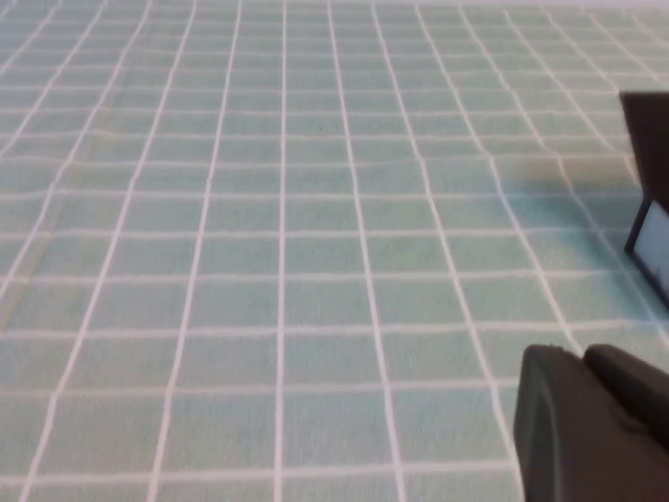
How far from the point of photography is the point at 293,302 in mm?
330

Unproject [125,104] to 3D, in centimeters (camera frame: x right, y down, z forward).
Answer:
(-16.2, -12.4, 50.2)

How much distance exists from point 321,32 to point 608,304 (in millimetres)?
427

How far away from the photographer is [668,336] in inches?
12.51

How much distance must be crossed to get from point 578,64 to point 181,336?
46.9 centimetres

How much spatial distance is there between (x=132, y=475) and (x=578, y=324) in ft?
0.729

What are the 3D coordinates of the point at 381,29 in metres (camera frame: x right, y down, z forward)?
(0.051, -0.237, 0.651)

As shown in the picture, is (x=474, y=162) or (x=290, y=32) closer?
(x=474, y=162)

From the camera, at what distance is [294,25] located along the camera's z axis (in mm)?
656

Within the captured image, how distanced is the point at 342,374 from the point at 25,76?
16.35 inches

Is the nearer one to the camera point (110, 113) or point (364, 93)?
point (110, 113)

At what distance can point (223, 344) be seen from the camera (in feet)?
1.001

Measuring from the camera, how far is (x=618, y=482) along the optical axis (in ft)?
0.216

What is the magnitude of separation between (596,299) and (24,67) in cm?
49.8

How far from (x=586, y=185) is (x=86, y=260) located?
320mm

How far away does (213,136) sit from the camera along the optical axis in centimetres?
46.7

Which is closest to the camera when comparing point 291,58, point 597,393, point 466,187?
point 597,393

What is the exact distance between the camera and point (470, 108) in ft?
1.688

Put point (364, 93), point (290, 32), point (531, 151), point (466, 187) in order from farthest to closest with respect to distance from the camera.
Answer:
1. point (290, 32)
2. point (364, 93)
3. point (531, 151)
4. point (466, 187)

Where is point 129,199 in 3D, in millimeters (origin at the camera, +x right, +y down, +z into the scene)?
(-127, -38, 399)

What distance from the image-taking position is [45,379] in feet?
0.937

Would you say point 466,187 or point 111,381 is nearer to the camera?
point 111,381

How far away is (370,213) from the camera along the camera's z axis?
0.395m
